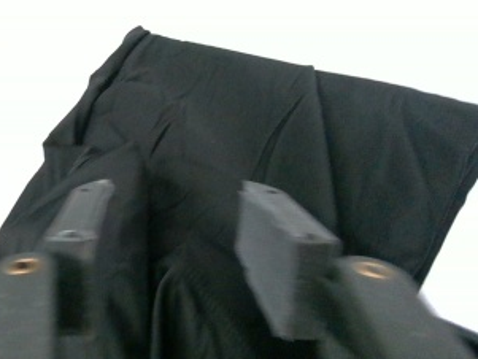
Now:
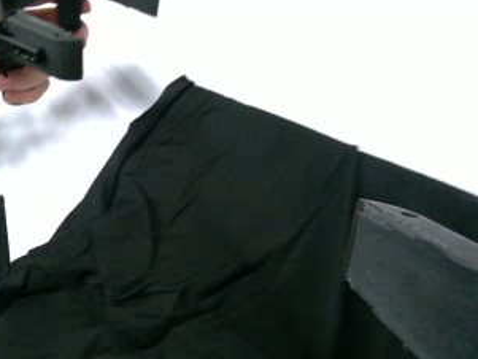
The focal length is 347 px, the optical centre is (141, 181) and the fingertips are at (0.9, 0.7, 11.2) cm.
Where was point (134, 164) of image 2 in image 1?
[105, 102]
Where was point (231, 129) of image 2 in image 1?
[192, 66]
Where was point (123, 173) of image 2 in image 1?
[94, 114]
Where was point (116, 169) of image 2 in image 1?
[87, 109]
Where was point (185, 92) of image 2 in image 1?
[142, 40]
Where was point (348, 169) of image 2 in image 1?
[306, 82]
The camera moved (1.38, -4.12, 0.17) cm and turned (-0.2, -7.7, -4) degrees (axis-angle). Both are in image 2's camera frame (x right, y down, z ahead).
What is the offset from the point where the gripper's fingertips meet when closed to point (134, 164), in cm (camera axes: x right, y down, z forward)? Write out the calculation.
In image 1: (105, 102)
Lens distortion: small
With the camera's turn undone = (105, 102) rotated by (0.2, 7.7, 4) degrees = (157, 100)
Disparity in y = 100 - 164 = -64 px
Pixels from centre = 100 - 181 = -81 px
Depth = (focal length * move down - pixels from centre * move ahead) / disparity = (347 * (-4.12) - (-81) * 0.17) / (-64) = (-1429.64 - (-13.77)) / (-64) = -1415.87 / (-64) = 22.1 cm
Right of the camera = (x - centre x) * depth / focal length = (134 - 141) * 22.1 / 347 = -0.4 cm
Down from the camera = (y - centre y) * depth / focal length = (164 - 181) * 22.1 / 347 = -1.1 cm
From the fingertips = (right, down, depth) - fingertips = (-0.4, -1.1, 22.1) - (0.9, 0.7, 11.2) = (-1.3, -1.8, 10.9) cm
Between the fingers? no
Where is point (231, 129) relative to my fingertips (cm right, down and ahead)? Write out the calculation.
In image 1: (192, 66)
Lens distortion: small
With the camera's turn undone = (192, 66) rotated by (0.2, 7.7, 4) degrees = (249, 67)
Disparity in y = 67 - 129 = -62 px
Pixels from centre = 67 - 181 = -114 px
Depth = (focal length * move down - pixels from centre * move ahead) / disparity = (347 * (-4.12) - (-114) * 0.17) / (-62) = (-1429.64 - (-19.38)) / (-62) = -1410.26 / (-62) = 22.7 cm
Right of the camera = (x - centre x) * depth / focal length = (231 - 141) * 22.7 / 347 = 5.9 cm
Down from the camera = (y - centre y) * depth / focal length = (129 - 181) * 22.7 / 347 = -3.4 cm
From the fingertips = (right, down, depth) - fingertips = (5.9, -3.4, 22.7) - (0.9, 0.7, 11.2) = (5.0, -4.1, 11.5) cm
Between the fingers? no
